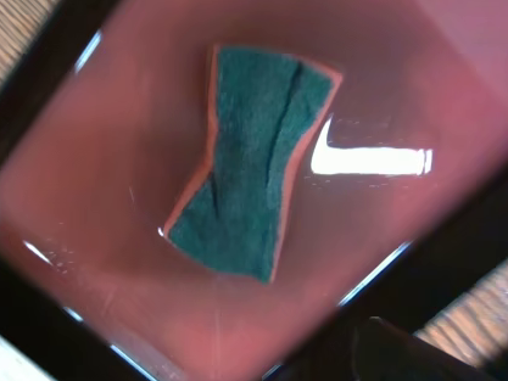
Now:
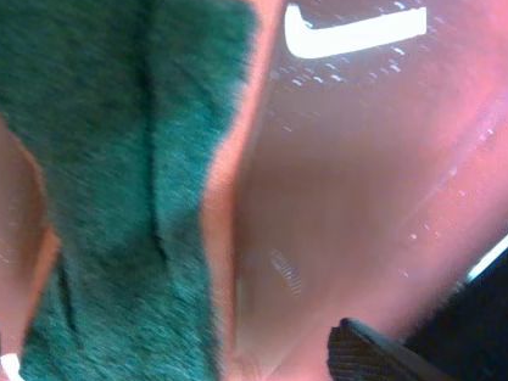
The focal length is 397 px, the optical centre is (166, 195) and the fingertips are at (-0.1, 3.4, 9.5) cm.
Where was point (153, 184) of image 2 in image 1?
[275, 140]
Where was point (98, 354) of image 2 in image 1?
[227, 218]
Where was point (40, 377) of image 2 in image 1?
[182, 233]
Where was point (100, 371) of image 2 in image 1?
[225, 228]
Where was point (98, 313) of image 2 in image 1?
[236, 191]
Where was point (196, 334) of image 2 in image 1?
[270, 226]
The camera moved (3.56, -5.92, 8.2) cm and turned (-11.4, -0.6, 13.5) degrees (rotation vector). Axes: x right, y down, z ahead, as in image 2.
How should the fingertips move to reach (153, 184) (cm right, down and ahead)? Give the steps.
Same point in image 1: (275, 140)
Lens distortion: small
Corrected for the turn = (275, 140) rotated by (11.4, 0.6, -13.5) degrees = (259, 30)
Parallax in y = 30 − 184 = -154 px
Pixels from centre = 30 − 195 = -165 px
Depth = (focal length × move down − pixels from centre × move ahead) / parallax = (397 × (-5.92) − (-165) × 8.2) / (-154) = (-2350.24 − (-1353)) / (-154) = -997.24 / (-154) = 6.5 cm
Right of the camera = (x − centre x) × depth / focal length = (153 − 166) × 6.5 / 397 = -0.2 cm
Down from the camera = (y − centre y) × depth / focal length = (184 − 195) × 6.5 / 397 = -0.2 cm
From the fingertips = (right, down, depth) − fingertips = (-0.2, -0.2, 6.5) − (-0.1, 3.4, 9.5) = (-0.1, -3.6, -3.0) cm
If I closed now, would that point be between the fingertips? no
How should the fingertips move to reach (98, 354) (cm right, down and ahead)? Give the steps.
Same point in image 1: (227, 218)
Lens distortion: small
Corrected for the turn = (227, 218) rotated by (11.4, 0.6, -13.5) degrees = (226, 124)
Parallax in y = 124 − 354 = -230 px
Pixels from centre = 124 − 195 = -71 px
Depth = (focal length × move down − pixels from centre × move ahead) / parallax = (397 × (-5.92) − (-71) × 8.2) / (-230) = (-2350.24 − (-582.2)) / (-230) = -1768.04 / (-230) = 7.7 cm
Right of the camera = (x − centre x) × depth / focal length = (98 − 166) × 7.7 / 397 = -1.3 cm
Down from the camera = (y − centre y) × depth / focal length = (354 − 195) × 7.7 / 397 = 3.1 cm
From the fingertips = (right, down, depth) − fingertips = (-1.3, 3.1, 7.7) − (-0.1, 3.4, 9.5) = (-1.2, -0.3, -1.8) cm
If I closed now, would that point be between the fingertips? maybe
